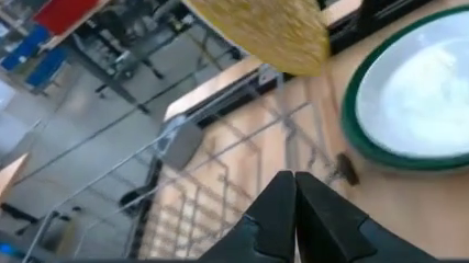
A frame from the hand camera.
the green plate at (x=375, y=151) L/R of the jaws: Right.
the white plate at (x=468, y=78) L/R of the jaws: Right.
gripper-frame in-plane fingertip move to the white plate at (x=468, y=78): Right: 9.4 inches, down: 1.5 inches.
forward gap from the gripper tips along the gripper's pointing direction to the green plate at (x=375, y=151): 11.3 inches.
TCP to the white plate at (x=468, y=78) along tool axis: 12.9 inches.
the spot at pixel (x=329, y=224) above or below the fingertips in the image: Below.
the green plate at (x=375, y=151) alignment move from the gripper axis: Right: 4.8 inches, down: 4.6 inches.
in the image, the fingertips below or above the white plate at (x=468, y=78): Below.
